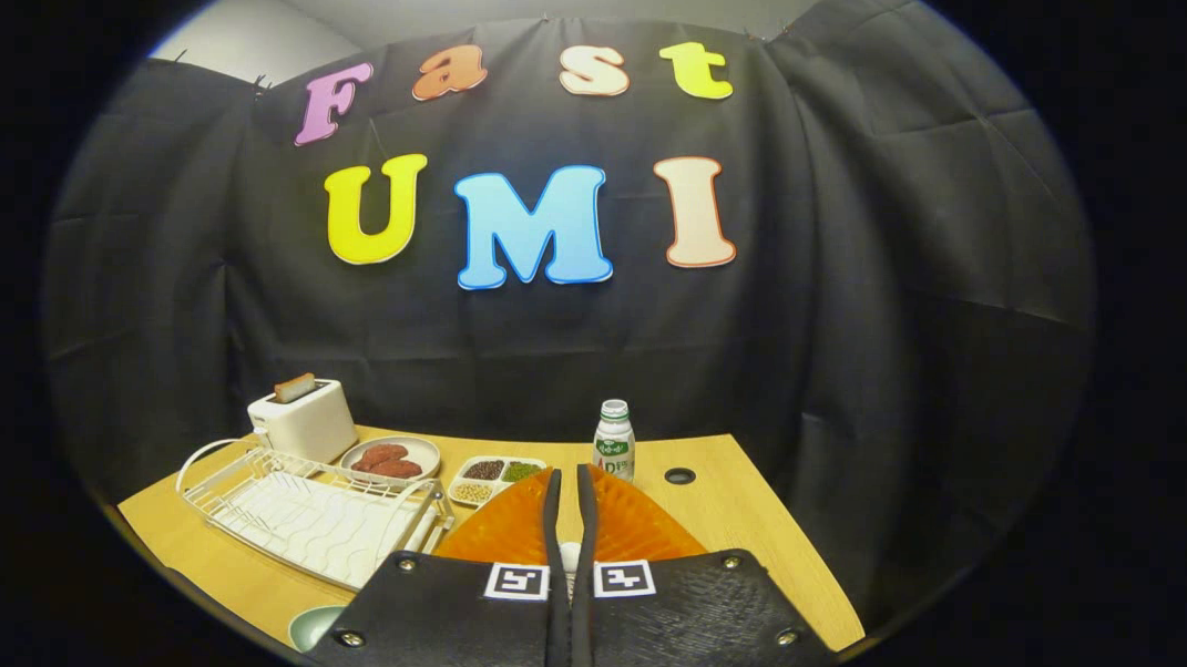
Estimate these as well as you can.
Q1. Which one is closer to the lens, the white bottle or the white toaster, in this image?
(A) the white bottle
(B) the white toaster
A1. A

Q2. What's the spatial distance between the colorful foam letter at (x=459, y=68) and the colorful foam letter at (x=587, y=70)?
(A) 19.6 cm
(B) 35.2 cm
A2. B

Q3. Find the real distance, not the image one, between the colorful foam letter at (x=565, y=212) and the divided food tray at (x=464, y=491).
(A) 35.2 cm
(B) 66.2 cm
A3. B

